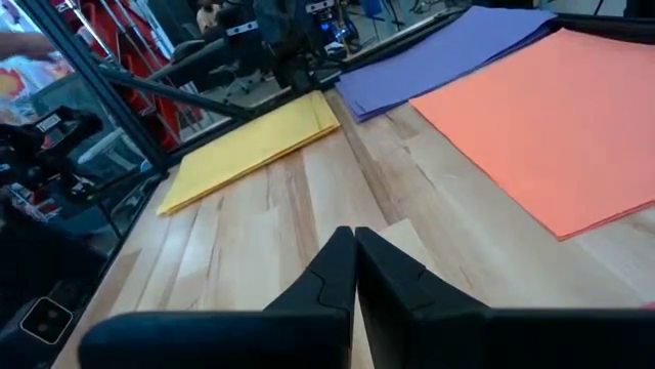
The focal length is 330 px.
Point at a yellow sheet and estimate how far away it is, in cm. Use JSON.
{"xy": [301, 121], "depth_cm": 59.2}
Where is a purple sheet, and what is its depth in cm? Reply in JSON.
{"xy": [489, 32], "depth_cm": 56.4}
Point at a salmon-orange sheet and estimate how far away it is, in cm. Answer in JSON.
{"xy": [547, 117], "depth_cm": 33.5}
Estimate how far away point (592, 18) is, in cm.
43.0
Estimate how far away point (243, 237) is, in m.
0.397
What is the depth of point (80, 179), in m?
0.773
